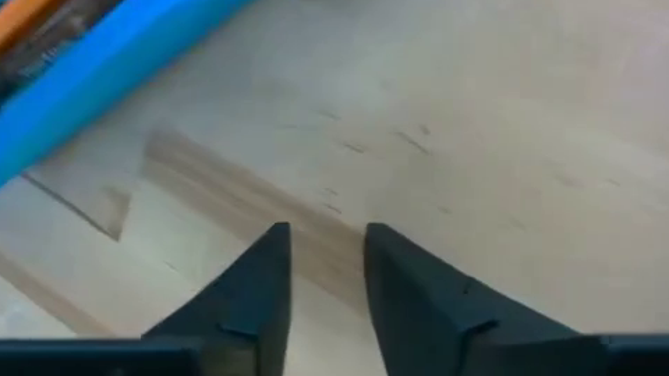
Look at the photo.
Input: In this picture, how far from the camera is the surface at column 567, row 204? Roughly is fine.
Output: 9 cm.
Input: In this picture, how far from the camera is the box wall seen at column 131, row 53? Roughly is fine.
Output: 8 cm.
Input: In this picture, how far from the camera is the orange pencil seen at column 20, row 10? Roughly is fine.
Output: 10 cm.
Input: In this picture, how far from the camera is the surface at column 509, row 213? Roughly is fine.
Output: 10 cm.
Input: In this picture, how far from the camera is the surface at column 342, row 36? Roughly is fine.
Output: 10 cm.
Input: In this picture, how far from the camera is the surface at column 594, row 284? Roughly is fine.
Output: 10 cm.
Input: How far away from the viewer does the surface at column 505, row 0 sit? Roughly is fine.
Output: 9 cm.
Input: How far away from the viewer does the surface at column 618, row 261 sit? Roughly is fine.
Output: 9 cm.
